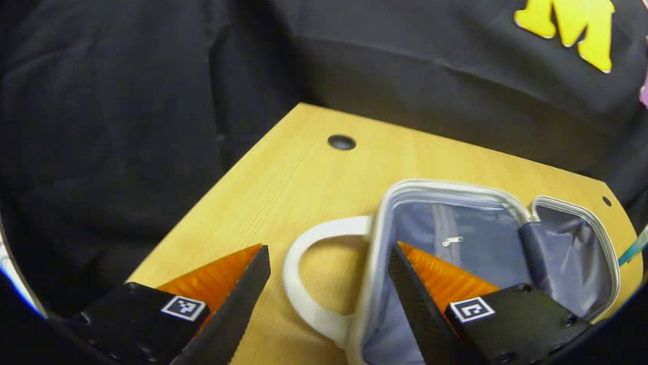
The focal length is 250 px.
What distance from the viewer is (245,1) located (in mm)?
369

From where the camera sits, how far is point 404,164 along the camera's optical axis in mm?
401

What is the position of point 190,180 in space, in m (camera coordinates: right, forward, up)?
(-0.344, 0.567, -0.006)

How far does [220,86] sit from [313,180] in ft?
1.230

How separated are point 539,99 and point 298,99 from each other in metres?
0.577

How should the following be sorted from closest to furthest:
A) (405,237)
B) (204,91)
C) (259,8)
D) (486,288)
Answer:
(486,288)
(405,237)
(259,8)
(204,91)

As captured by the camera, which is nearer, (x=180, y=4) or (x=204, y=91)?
(x=180, y=4)

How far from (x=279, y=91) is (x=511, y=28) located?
55.3 centimetres

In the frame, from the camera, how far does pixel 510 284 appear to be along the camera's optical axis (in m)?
0.168

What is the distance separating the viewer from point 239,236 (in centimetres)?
24.2

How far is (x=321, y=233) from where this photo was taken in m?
0.245

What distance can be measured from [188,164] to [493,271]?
2.069 feet

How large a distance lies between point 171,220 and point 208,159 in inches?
9.03

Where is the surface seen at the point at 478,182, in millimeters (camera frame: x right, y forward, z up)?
(279, 383, -11)

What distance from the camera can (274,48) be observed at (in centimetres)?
44.8

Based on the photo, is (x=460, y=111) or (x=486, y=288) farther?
(x=460, y=111)

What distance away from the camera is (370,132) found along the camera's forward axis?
47.0 cm

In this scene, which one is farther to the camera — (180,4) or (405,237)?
(180,4)

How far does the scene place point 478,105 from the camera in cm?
42.8

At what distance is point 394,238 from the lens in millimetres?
218

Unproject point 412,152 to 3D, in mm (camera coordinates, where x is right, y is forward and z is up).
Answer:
(166, 434, 60)

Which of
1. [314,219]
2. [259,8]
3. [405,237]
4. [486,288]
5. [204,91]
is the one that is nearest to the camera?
[486,288]

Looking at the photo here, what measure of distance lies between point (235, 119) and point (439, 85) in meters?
0.482
